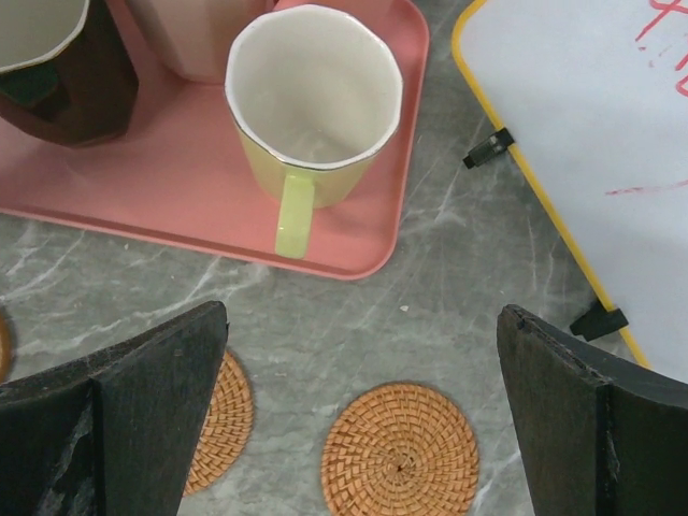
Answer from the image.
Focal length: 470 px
Using depth, how far is the spot at pixel 574,170 from the spot at pixel 124,484?
approximately 12.1 inches
Could you estimate how far the pale green mug at 313,108 is from the camera?
approximately 11.7 inches
Would you say the spot at pixel 16,415 sits under 6 inches away from the camera?
yes
Can you estimate how far the spot at pixel 16,415 is from the pale green mug at 313,108?
approximately 10.1 inches
Compute the depth of the spot at pixel 94,122 in camera coordinates.
approximately 10.6 inches
How far from the spot at pixel 128,302 is the spot at pixel 397,197?
approximately 7.4 inches
camera to the spot at pixel 124,484 distance pls
approximately 3.7 inches
Quick one: depth of the spot at pixel 397,197?
approximately 12.9 inches
